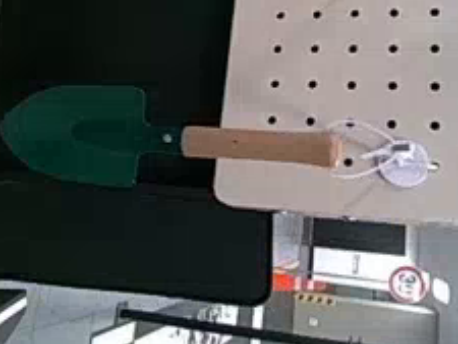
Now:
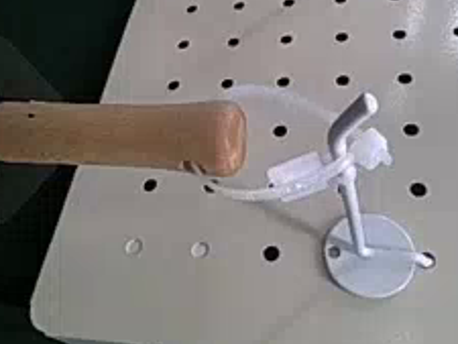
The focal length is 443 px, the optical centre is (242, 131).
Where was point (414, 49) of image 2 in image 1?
[443, 25]
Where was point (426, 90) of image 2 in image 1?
[448, 58]
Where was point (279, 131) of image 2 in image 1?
[351, 85]
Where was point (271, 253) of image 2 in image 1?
[348, 162]
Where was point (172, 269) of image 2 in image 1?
[292, 171]
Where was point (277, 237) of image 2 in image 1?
[351, 153]
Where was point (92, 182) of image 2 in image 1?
[235, 118]
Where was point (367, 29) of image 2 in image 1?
[412, 7]
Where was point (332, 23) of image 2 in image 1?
[388, 0]
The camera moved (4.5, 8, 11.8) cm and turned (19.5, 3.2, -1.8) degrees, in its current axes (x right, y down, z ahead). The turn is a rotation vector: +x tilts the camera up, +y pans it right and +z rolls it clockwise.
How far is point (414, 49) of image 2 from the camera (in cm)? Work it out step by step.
Match in image 1: (443, 25)
Lens distortion: small
Without the rotation = (443, 25) rotated by (-19.5, -3.2, 1.8) degrees = (411, 184)
Shift in y = 184 − 49 = 135 px
Pixels from centre = 184 − 131 = 53 px
Depth = (focal length × move down − pixels from centre × move ahead) ÷ shift = (443 × 8 − 53 × 11.8) ÷ 135 = (3544 − 625.4) ÷ 135 = 2918.6 ÷ 135 = 21.6 cm
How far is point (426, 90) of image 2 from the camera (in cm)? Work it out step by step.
Match in image 1: (448, 58)
Lens distortion: small
Without the rotation = (448, 58) rotated by (-19.5, -3.2, 1.8) degrees = (419, 216)
Shift in y = 216 − 90 = 126 px
Pixels from centre = 216 − 131 = 85 px
Depth = (focal length × move down − pixels from centre × move ahead) ÷ shift = (443 × 8 − 85 × 11.8) ÷ 126 = (3544 − 1003) ÷ 126 = 2541 ÷ 126 = 20.2 cm
